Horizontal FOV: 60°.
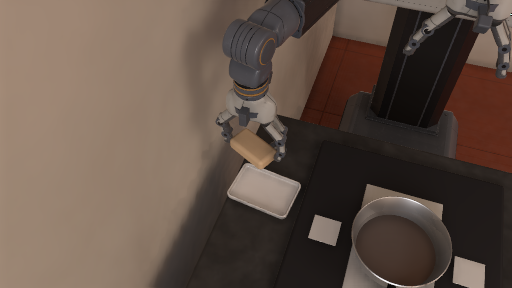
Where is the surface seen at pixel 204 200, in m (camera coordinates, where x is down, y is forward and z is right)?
(0.133, 1.054, -0.121)

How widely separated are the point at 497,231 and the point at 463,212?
0.217 ft

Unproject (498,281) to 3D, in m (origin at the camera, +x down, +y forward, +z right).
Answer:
(0.240, 0.782, 0.424)

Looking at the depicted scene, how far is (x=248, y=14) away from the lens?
101.0cm

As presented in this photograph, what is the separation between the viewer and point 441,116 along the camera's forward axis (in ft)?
6.109

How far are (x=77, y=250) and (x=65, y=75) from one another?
0.786ft

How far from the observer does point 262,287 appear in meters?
0.794

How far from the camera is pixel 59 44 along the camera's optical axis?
451 mm

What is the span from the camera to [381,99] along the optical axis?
69.63 inches

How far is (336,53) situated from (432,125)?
87.1 cm

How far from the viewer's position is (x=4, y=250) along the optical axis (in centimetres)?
45.2

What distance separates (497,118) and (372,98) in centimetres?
75.0

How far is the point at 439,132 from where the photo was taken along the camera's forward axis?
1.809 meters

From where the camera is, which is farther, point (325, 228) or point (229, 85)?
point (229, 85)

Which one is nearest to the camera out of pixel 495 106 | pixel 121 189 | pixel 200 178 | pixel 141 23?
pixel 141 23

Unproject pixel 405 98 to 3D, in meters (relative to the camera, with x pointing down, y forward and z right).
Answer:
(-0.174, 1.716, 0.573)

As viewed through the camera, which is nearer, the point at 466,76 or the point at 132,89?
the point at 132,89

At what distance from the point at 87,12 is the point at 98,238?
312 mm

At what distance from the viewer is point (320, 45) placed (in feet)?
7.369

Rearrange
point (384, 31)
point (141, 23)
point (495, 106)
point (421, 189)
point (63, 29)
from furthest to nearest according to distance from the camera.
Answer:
point (384, 31), point (495, 106), point (421, 189), point (141, 23), point (63, 29)

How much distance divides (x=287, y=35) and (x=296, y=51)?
3.224 ft

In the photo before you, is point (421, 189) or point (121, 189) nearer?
point (121, 189)

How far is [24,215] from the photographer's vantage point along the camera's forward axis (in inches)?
18.38
